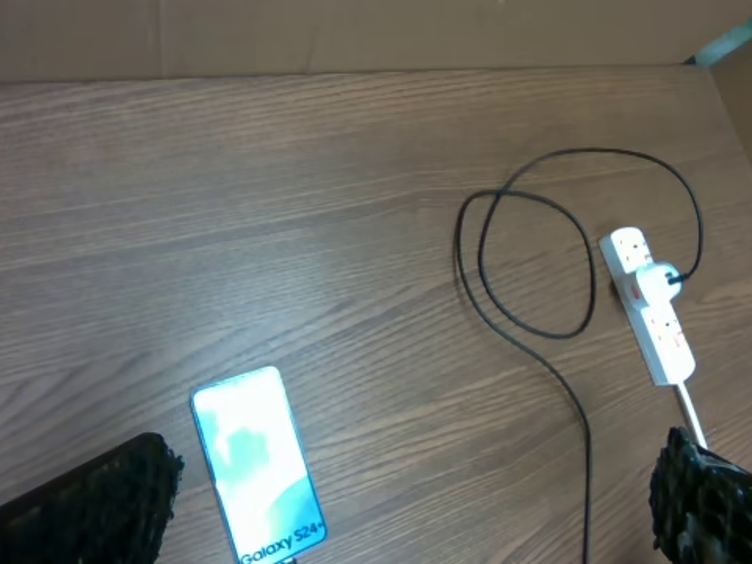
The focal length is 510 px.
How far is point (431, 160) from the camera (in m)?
0.605
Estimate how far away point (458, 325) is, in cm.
56.3
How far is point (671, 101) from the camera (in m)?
0.841
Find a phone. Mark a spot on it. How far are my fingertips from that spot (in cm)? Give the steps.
Where the fingertips would meet: pixel (416, 462), depth ~ 9.5 cm
Phone: pixel (265, 491), depth ~ 43.3 cm
Ahead = object depth - fingertip depth = 43.3 - 9.5 = 33.8 cm
Right of the fingertips ~ -13.2 cm
Down from the fingertips ~ 14.4 cm
Distance = sqrt(ahead**2 + right**2 + down**2) = sqrt(33.8**2 + (-13.2)**2 + 14.4**2) = 39.0 cm
